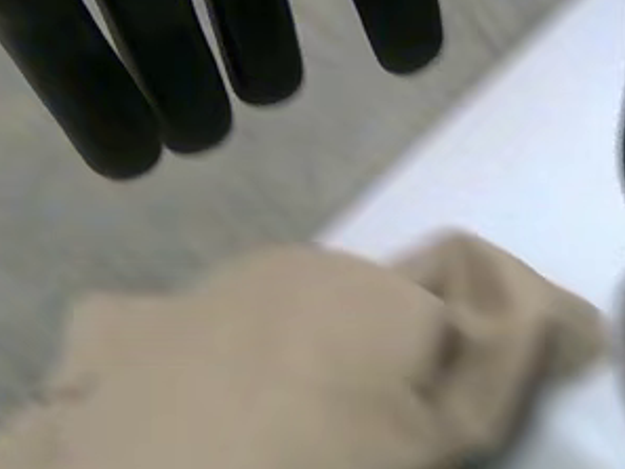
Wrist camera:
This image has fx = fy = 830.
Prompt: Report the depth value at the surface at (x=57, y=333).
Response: 0.637 m

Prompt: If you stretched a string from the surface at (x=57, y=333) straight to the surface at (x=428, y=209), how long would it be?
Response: 0.296 m

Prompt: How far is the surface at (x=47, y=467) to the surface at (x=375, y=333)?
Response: 0.142 m

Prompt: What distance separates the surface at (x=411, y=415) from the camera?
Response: 0.280 m

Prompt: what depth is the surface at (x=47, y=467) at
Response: 0.330 m

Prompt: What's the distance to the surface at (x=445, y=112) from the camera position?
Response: 0.690 m

